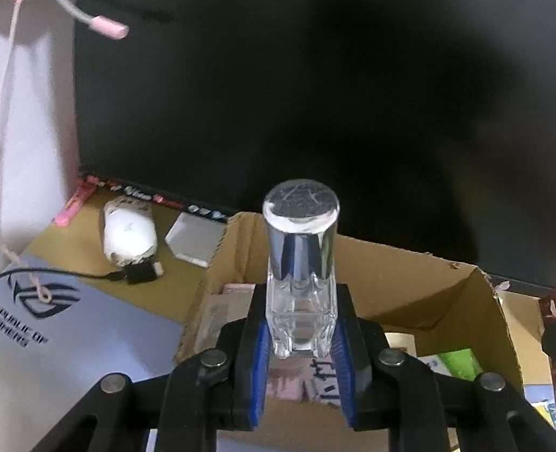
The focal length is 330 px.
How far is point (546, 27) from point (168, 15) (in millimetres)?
263

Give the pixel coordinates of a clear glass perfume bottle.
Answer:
(301, 313)

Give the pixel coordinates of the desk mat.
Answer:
(11, 367)

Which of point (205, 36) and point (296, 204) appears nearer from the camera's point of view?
point (296, 204)

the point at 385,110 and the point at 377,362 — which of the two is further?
the point at 385,110

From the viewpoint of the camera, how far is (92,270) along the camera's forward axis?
323 mm

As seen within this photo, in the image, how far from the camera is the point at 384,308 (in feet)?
1.06

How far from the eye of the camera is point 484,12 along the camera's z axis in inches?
5.80

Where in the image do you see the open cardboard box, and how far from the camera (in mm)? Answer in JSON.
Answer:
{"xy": [468, 303], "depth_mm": 282}

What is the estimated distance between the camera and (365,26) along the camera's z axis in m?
0.17

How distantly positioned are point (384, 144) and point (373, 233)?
84 mm

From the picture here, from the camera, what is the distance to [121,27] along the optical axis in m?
0.16

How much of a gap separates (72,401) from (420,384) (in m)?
0.27

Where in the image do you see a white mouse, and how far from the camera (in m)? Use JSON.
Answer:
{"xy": [129, 233], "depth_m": 0.341}

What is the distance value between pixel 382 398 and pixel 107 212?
1.223 feet

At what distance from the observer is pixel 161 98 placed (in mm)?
228

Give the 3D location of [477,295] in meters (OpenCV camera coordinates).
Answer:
(0.188, 0.069, 0.271)

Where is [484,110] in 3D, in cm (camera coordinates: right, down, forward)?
(14.4, -8.0, 19.0)

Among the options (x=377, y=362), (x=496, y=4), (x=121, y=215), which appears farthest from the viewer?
(x=121, y=215)

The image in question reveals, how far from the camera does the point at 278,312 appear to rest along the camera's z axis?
98 millimetres

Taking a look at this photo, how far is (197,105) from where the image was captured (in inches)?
8.97
